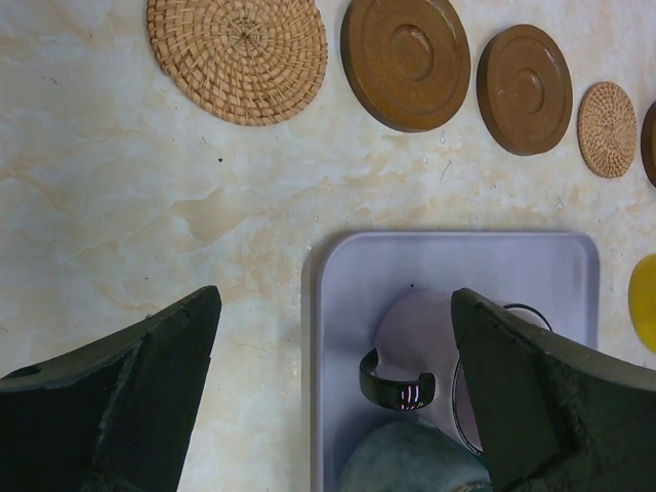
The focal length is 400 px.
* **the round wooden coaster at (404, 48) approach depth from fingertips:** 20.8cm
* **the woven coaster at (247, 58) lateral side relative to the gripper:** left
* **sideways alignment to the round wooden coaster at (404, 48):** right by 4.7cm
